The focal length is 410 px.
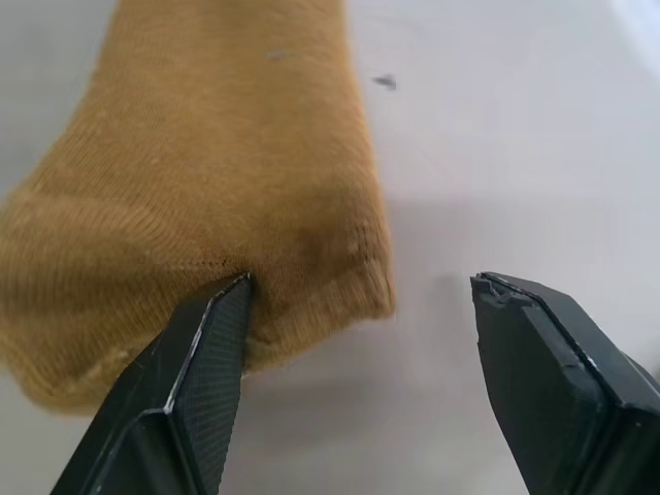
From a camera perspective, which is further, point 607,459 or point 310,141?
point 310,141

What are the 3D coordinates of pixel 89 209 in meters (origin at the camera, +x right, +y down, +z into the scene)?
(-0.054, -0.009, 0.092)

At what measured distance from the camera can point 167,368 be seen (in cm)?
6.4

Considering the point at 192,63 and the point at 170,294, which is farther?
the point at 192,63

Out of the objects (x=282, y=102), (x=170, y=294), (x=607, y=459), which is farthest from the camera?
(x=282, y=102)

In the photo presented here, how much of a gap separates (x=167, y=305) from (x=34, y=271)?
0.089 feet

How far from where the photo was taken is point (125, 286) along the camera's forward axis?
0.090 meters

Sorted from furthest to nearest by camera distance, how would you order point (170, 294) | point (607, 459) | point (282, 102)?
point (282, 102), point (170, 294), point (607, 459)

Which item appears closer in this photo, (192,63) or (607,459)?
(607,459)

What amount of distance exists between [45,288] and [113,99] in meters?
0.053

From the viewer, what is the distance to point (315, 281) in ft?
0.321

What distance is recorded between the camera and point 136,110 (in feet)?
0.354

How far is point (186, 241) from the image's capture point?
0.318ft

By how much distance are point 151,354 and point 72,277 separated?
0.034 meters

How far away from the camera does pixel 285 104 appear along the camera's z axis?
4.58 inches

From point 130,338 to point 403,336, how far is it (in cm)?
6.3

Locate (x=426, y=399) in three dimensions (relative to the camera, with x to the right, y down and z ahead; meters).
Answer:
(0.025, 0.038, 0.100)

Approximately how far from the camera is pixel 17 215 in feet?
0.282

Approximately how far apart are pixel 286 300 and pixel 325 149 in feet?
0.137

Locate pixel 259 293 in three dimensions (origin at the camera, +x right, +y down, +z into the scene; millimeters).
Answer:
(-16, 11, 98)

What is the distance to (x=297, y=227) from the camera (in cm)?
10.1

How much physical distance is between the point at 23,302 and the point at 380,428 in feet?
0.270

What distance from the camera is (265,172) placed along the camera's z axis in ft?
0.350
